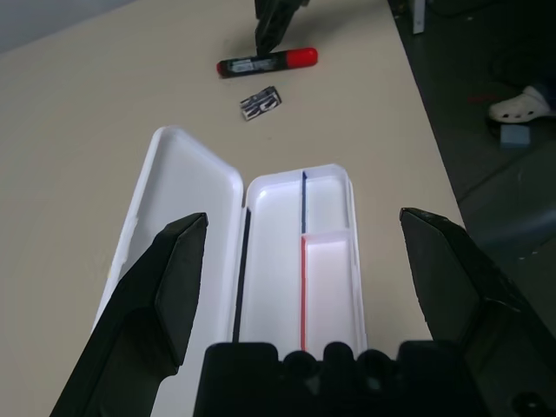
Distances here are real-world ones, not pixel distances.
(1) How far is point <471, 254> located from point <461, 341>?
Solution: Approx. 21 mm.
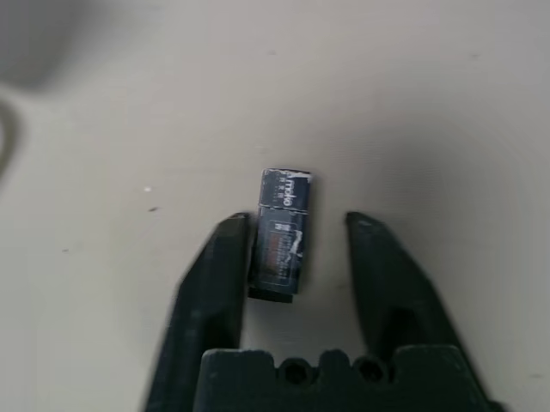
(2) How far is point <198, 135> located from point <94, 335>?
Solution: Approx. 80 mm.
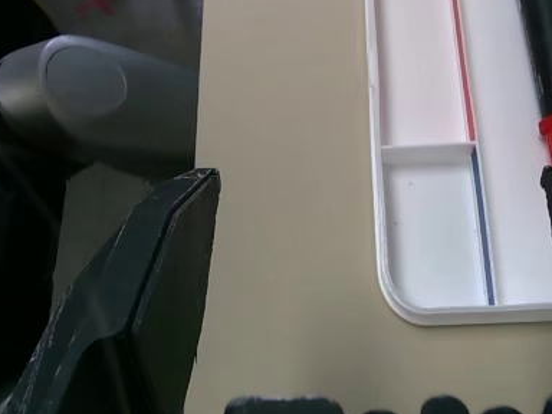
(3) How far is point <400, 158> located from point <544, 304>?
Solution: Approx. 73 mm.
